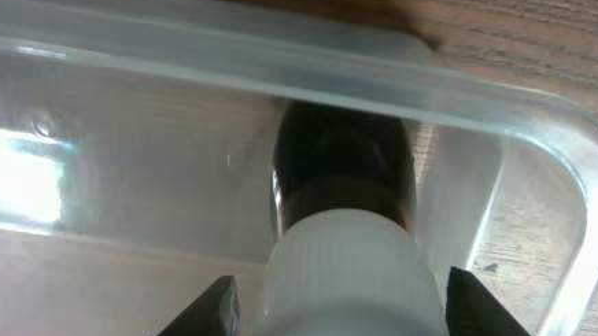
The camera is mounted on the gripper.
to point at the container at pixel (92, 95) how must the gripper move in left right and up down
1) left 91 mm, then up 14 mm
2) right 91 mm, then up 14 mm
1

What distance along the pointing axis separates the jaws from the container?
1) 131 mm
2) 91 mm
2

